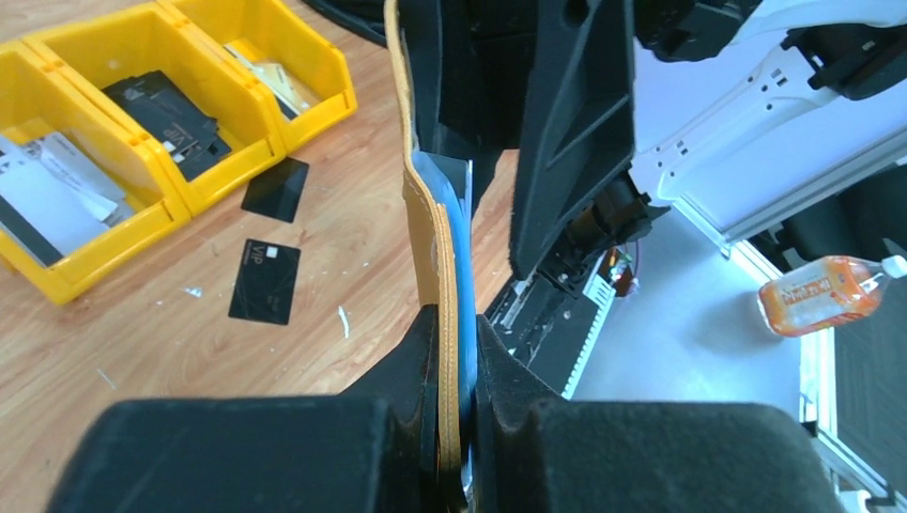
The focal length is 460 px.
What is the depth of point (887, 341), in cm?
281.6
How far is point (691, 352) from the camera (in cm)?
68.5
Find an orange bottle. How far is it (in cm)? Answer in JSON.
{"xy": [826, 294], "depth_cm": 71.5}
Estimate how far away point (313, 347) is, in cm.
43.8
